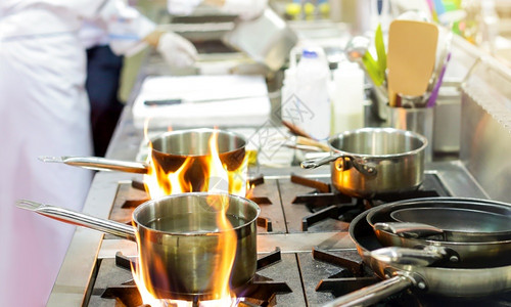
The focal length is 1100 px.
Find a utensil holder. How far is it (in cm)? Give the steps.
Position in the image: (414, 123)
Edge pixels: (387, 105), (432, 139)
Size in pixels = √((432 - 387)² + (139 - 105)²) = 56 px
Actual size ≈ 12.0 cm
Distance = focal length × actual size / size in pixels = 1100 × 12.0 / 56 = 235.7 cm
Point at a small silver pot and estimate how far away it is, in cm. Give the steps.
Position in the image: (374, 161)
Edge pixels: (302, 165), (423, 159)
Size in pixels = √((423 - 302)² + (165 - 159)²) = 121 px
Actual size ≈ 22.3 cm
Distance = focal length × actual size / size in pixels = 1100 × 22.3 / 121 = 202.7 cm
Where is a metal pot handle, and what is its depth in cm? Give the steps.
Position in the image: (79, 219)
Edge pixels: (16, 202), (134, 233)
Size in pixels = √((134 - 16)² + (233 - 202)²) = 122 px
Actual size ≈ 19.7 cm
Distance = focal length × actual size / size in pixels = 1100 × 19.7 / 122 = 177.6 cm
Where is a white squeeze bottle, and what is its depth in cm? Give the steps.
Position in the image: (312, 94)
Edge pixels: (311, 49), (315, 138)
Size in pixels = √((315 - 311)² + (138 - 49)²) = 89 px
Actual size ≈ 19.7 cm
Distance = focal length × actual size / size in pixels = 1100 × 19.7 / 89 = 243.5 cm
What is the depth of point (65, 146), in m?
3.255
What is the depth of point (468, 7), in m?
2.807
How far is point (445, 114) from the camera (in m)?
2.437
